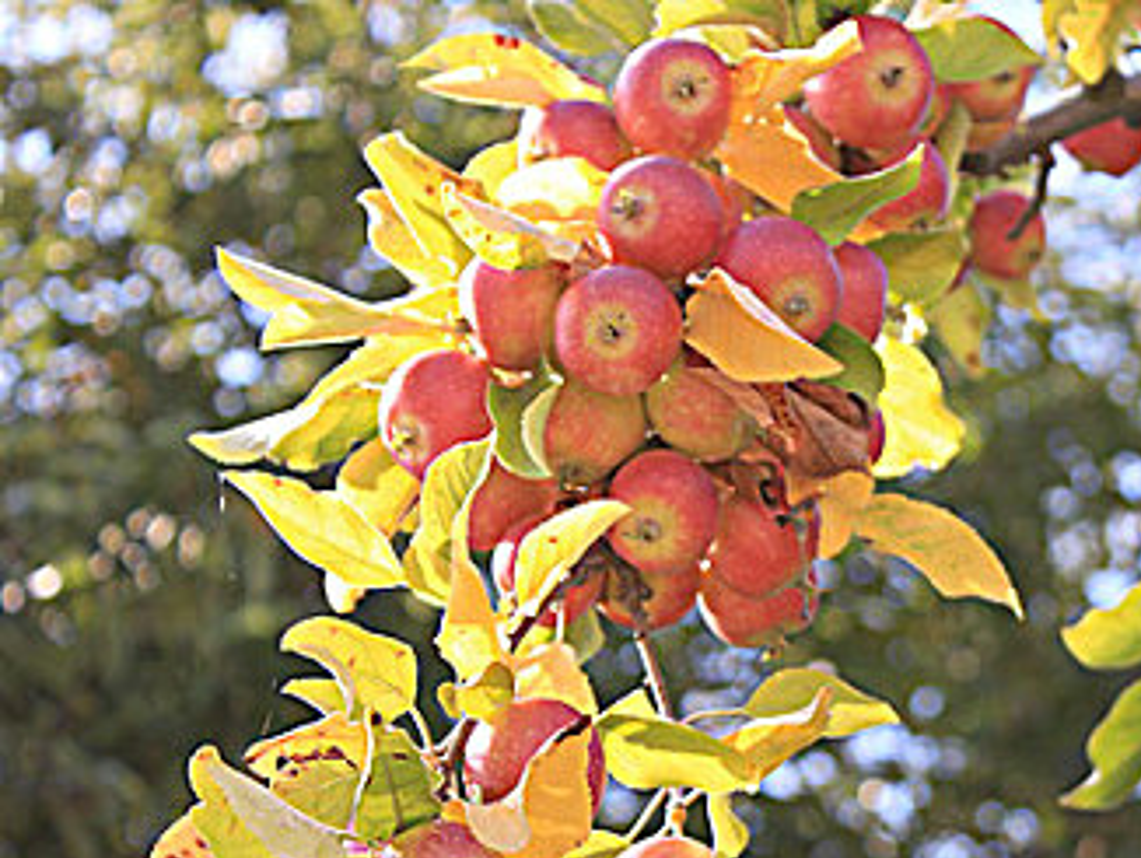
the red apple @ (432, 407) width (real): 4.8 cm
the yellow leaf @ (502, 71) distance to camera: 129.2 cm
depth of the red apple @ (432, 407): 117.1 cm
